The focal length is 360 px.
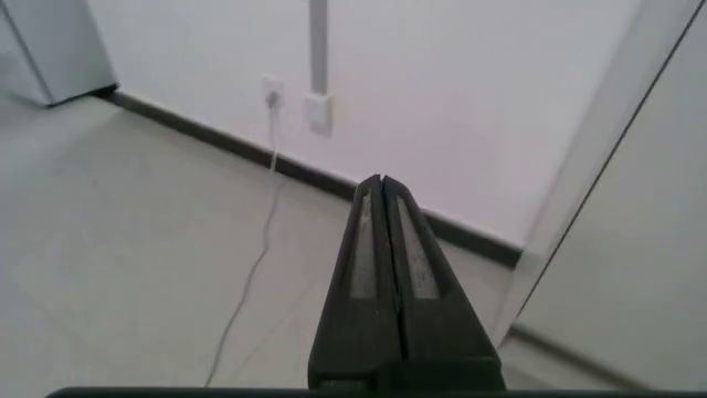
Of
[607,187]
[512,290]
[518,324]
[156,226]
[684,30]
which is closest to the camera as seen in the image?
[684,30]

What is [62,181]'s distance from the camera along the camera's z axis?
37.03 inches

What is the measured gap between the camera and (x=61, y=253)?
79.6 centimetres

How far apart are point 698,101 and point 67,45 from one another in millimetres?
1380

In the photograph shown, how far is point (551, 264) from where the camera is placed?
44.6 cm

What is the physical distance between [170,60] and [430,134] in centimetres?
69.4

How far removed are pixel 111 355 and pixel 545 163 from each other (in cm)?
83.6

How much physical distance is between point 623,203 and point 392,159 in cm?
44.0

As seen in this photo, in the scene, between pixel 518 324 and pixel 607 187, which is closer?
pixel 607 187

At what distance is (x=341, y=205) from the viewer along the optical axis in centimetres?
84.8

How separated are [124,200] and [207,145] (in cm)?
25.2

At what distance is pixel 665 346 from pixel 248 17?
2.852ft

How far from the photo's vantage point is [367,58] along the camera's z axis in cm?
65.3

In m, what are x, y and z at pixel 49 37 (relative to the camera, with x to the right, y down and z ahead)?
(-0.840, -0.464, 1.000)

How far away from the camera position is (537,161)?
0.607 m

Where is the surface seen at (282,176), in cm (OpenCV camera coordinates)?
(-17.4, -6.9, 92.4)

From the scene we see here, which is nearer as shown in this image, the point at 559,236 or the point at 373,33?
the point at 559,236

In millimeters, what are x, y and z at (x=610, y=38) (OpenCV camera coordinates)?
(346, -220, 472)

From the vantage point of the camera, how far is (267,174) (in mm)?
926

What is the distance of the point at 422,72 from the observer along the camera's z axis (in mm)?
621

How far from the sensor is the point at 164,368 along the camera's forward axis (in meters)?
0.628

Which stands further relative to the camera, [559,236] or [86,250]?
[86,250]

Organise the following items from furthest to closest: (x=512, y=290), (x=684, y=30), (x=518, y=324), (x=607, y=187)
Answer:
(x=512, y=290), (x=518, y=324), (x=607, y=187), (x=684, y=30)
